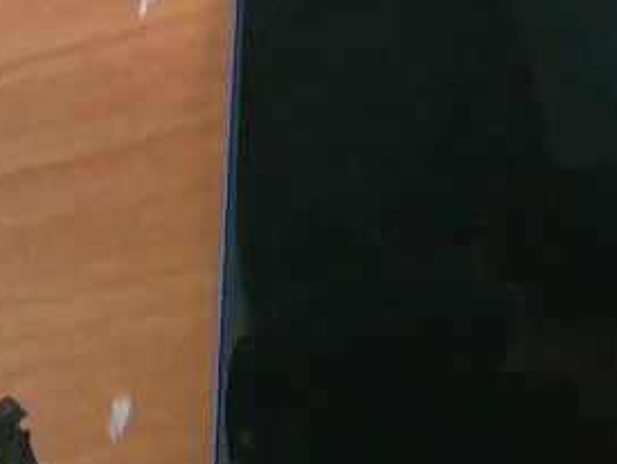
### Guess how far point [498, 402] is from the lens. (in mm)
124 mm

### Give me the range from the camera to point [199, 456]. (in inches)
5.5 in

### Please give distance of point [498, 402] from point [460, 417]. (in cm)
0.6 cm

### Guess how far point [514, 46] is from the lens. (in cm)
12.5 cm

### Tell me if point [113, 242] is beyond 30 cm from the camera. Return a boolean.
false

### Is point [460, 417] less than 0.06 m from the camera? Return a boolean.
false

